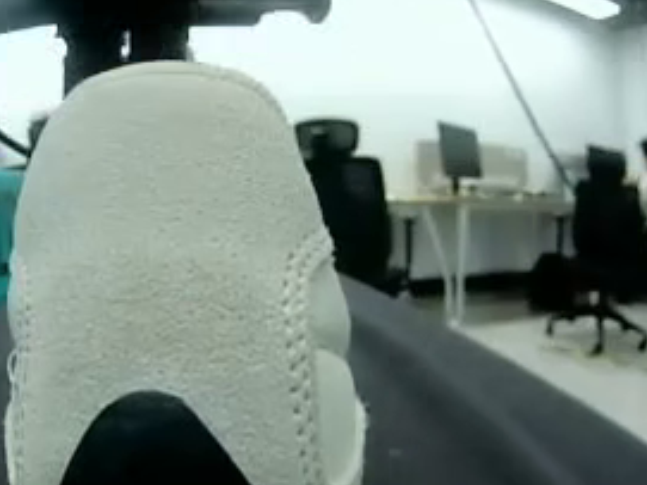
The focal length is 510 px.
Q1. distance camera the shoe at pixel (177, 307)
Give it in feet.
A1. about 0.3 feet

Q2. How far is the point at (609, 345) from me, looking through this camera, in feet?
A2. about 8.4 feet

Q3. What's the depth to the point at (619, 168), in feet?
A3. about 11.5 feet

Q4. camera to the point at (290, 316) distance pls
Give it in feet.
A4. about 0.3 feet

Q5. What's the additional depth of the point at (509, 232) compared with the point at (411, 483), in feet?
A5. about 12.3 feet

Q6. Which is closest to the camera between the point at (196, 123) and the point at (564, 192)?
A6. the point at (196, 123)

